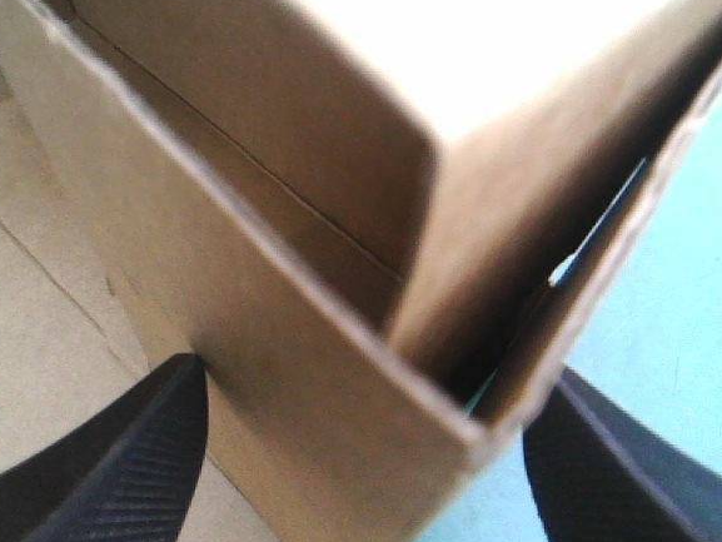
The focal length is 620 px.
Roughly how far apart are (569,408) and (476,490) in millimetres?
138

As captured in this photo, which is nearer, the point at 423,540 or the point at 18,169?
the point at 423,540

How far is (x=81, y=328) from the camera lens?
0.811ft

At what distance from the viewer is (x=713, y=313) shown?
257 millimetres

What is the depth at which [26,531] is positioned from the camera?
2.57 inches

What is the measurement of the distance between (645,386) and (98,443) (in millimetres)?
217

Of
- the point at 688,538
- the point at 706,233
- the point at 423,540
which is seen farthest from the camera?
the point at 706,233

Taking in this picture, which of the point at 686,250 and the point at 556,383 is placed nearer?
the point at 556,383

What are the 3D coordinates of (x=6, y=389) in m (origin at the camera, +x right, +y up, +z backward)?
(-0.133, -0.044, -0.237)

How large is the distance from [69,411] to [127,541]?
166 mm

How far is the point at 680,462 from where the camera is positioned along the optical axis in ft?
0.279

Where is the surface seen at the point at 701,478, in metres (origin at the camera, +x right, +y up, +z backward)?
(0.043, -0.026, -0.081)

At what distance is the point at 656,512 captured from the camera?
2.94 inches

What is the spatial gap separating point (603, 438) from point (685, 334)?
0.619ft

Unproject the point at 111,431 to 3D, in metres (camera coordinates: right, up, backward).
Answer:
(-0.035, -0.023, -0.089)

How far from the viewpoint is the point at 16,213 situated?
10.53 inches

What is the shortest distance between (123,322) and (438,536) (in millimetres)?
144

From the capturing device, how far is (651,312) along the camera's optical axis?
0.257m

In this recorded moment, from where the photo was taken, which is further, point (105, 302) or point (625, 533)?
point (105, 302)

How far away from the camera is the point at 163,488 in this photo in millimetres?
101

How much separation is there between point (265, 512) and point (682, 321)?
0.179 metres

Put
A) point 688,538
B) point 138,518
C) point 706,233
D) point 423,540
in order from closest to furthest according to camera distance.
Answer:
point 688,538 < point 138,518 < point 423,540 < point 706,233

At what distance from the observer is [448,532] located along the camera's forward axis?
8.71 inches
